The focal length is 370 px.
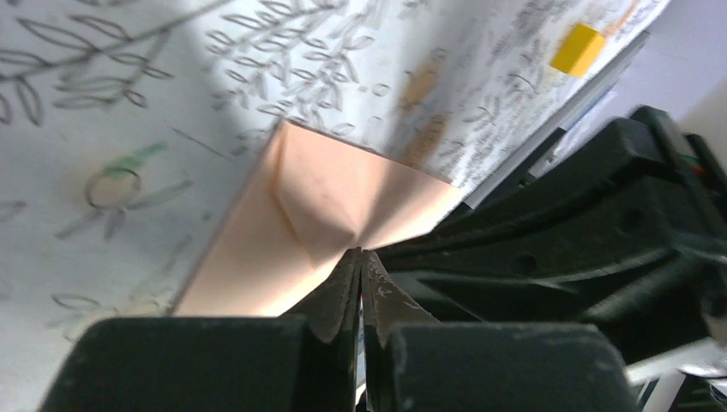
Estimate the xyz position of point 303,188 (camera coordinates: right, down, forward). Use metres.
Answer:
(-0.018, -0.006, 0.105)

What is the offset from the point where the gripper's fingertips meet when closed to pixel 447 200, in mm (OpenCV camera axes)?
(54, -25, 82)

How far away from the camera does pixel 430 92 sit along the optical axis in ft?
0.413

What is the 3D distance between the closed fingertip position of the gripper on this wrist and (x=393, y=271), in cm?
1.6

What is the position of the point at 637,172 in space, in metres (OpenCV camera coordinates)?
(0.081, -0.011, 0.108)

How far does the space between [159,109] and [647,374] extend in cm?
15.1

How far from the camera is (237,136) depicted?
7.5cm

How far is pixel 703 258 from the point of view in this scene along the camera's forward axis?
90 millimetres

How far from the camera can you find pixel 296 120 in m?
0.086

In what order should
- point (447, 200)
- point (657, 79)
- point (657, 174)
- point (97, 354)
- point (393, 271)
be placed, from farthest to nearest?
point (657, 79)
point (447, 200)
point (393, 271)
point (657, 174)
point (97, 354)

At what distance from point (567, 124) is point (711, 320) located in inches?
15.10

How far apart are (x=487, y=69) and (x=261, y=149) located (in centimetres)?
10.9

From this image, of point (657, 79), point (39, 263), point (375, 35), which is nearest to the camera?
point (39, 263)

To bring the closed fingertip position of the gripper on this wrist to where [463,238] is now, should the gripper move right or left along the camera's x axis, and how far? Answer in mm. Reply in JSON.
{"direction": "right", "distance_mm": 40}

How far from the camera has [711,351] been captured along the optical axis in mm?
100

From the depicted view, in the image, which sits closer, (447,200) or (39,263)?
(39,263)

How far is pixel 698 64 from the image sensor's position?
460mm

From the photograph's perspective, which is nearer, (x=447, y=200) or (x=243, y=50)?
(x=243, y=50)

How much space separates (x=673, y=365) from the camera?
10.8 centimetres

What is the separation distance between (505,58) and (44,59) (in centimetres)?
15.8

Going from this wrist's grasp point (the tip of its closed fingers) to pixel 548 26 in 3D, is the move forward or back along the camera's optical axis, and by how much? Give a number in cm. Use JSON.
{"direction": "forward", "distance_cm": 2.2}

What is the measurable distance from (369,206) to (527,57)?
0.111 metres

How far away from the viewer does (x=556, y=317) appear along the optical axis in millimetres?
129

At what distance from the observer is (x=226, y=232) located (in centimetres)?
9.3

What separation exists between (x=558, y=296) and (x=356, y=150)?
8.7cm

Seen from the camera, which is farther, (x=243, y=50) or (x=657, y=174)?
(x=657, y=174)

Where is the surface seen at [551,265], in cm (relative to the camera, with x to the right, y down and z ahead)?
(5.8, 1.7, 11.4)
